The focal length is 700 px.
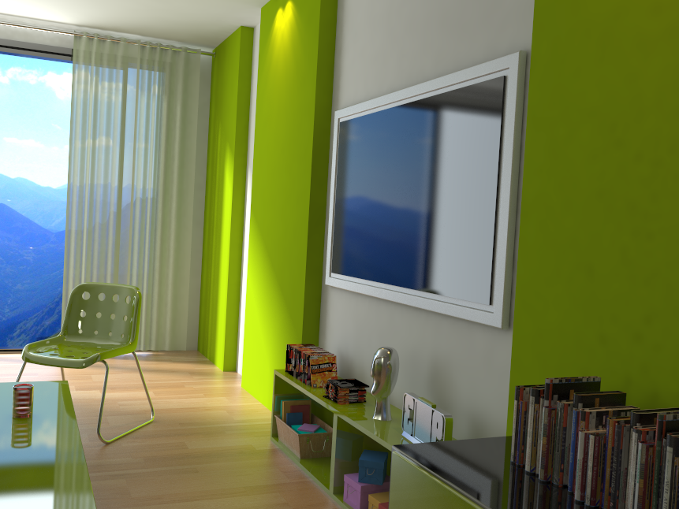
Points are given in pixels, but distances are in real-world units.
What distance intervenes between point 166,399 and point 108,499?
1.63 meters

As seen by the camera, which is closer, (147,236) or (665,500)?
(665,500)

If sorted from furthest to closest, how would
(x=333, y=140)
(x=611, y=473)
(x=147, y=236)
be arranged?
1. (x=147, y=236)
2. (x=333, y=140)
3. (x=611, y=473)

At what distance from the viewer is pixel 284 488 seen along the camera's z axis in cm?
305

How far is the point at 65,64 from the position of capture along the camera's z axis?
11238mm

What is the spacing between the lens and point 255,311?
184 inches

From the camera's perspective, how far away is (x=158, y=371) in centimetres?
522

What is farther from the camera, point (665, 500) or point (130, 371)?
point (130, 371)

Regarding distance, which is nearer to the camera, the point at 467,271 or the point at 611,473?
the point at 611,473

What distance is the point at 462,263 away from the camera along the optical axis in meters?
2.61

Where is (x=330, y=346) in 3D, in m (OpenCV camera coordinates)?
(-0.05, 0.49, 3.77)

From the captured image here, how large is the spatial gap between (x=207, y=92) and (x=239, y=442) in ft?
11.4

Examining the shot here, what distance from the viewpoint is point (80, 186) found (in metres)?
5.56

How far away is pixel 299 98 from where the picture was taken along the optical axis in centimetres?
405

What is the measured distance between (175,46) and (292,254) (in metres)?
2.82

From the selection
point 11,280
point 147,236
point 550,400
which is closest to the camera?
point 550,400

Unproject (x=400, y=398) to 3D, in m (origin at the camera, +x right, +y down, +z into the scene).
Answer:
(0.26, 0.63, 3.06)

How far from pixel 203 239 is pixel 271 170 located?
1.84 m

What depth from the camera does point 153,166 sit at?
18.9ft

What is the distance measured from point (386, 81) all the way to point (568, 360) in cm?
176

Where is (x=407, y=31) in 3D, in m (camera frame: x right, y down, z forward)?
(0.30, -1.00, 3.12)

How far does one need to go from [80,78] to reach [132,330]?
8.67ft

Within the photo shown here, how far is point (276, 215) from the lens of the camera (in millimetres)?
4342
